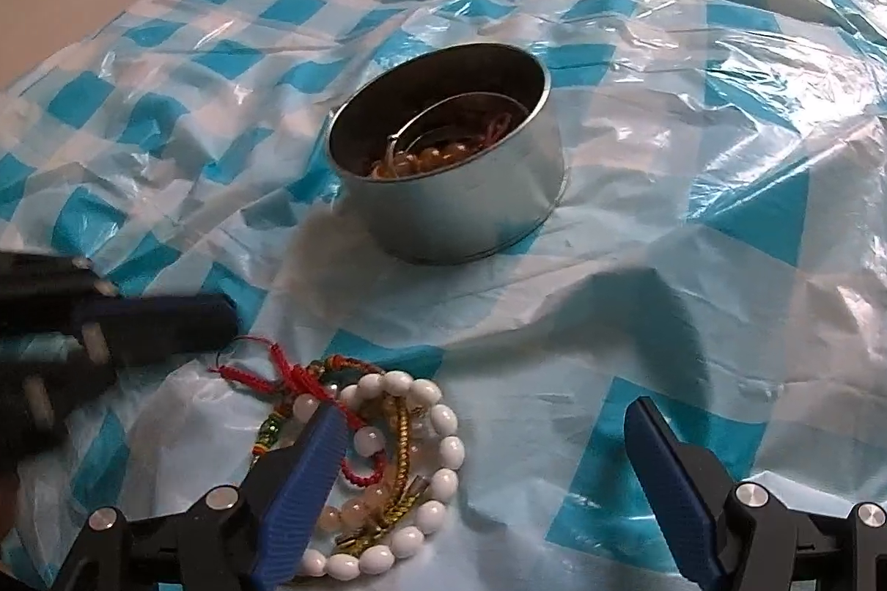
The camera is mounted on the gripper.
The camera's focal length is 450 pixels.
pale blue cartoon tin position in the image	not found
blue-and-white checked plastic sheet pixel	x=776, y=182
